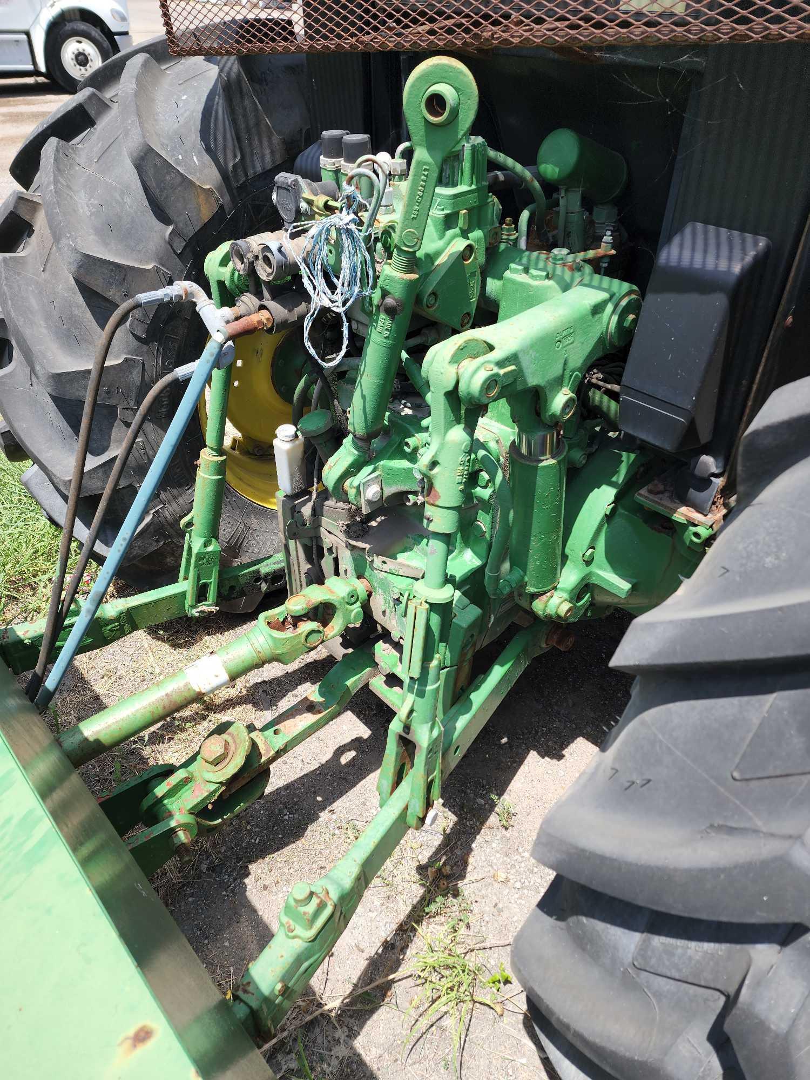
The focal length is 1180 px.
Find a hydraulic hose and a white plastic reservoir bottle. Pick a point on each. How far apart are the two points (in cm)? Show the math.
Hydraulic hose: at (84, 433), depth: about 195.8 cm
White plastic reservoir bottle: at (289, 459), depth: about 212.7 cm
Gap in the image plane: about 32.6 cm
Depth gap = 212.7 - 195.8 = 16.9 cm
Distance = sqrt(gap in the image plane^2 + depth gap^2) = sqrt(32.6^2 + 16.9^2) = 36.7 cm
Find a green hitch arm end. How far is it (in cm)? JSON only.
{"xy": [363, 857], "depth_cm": 177.7}
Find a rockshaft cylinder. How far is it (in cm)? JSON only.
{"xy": [537, 507], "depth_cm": 191.6}
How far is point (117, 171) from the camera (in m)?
2.124
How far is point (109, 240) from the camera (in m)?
2.123
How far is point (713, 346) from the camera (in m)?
1.637
